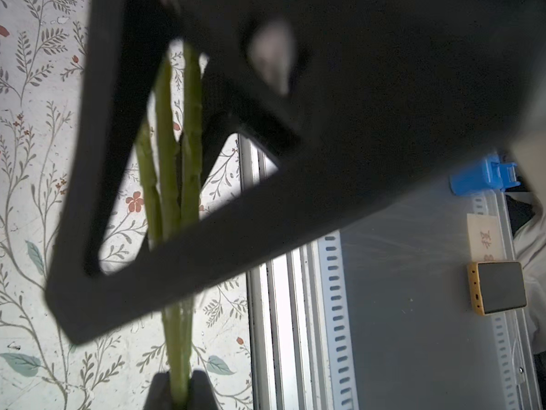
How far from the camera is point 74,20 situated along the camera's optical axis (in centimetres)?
24.9

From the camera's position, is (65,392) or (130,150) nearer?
(130,150)

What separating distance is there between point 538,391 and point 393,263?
42.4cm

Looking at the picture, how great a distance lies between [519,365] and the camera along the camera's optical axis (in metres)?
0.659

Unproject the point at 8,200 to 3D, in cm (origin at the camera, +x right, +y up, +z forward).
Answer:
(-20.4, 0.4, 19.7)

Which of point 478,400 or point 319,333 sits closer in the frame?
point 319,333

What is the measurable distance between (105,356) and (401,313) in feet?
1.292

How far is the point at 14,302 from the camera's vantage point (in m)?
0.191

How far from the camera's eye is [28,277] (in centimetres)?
19.9

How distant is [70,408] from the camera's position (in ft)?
0.677

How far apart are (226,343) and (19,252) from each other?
20.4 cm

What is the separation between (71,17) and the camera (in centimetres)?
24.7

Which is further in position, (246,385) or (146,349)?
(246,385)

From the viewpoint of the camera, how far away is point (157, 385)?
7.9 cm

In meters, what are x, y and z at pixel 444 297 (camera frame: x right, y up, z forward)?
(0.243, -0.131, 0.546)

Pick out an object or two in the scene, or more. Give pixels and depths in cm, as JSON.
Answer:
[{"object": "bouquets", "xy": [164, 179], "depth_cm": 7.7}]

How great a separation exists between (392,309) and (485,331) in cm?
23.2

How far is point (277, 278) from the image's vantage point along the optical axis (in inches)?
13.97
